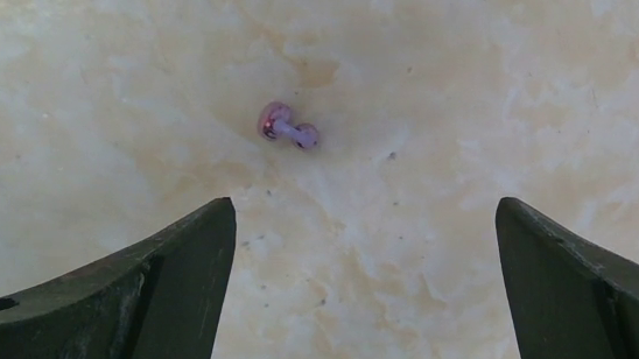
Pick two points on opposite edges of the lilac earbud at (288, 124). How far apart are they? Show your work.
Actual size ~ 2.6 cm
Edges: (260, 117), (317, 132)
Size in pixels = sqrt((317 - 260)**2 + (132 - 117)**2) = 59 px
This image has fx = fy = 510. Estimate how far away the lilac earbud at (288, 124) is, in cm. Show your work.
Depth = focal length * actual size / size in pixels = 510 * 2.6 / 59 = 22.5 cm
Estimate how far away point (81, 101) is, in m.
0.21
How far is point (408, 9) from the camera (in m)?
0.25
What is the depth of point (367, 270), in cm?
26.7
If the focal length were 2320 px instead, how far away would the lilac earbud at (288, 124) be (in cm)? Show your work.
Depth = focal length * actual size / size in pixels = 2320 * 2.6 / 59 = 102.2 cm
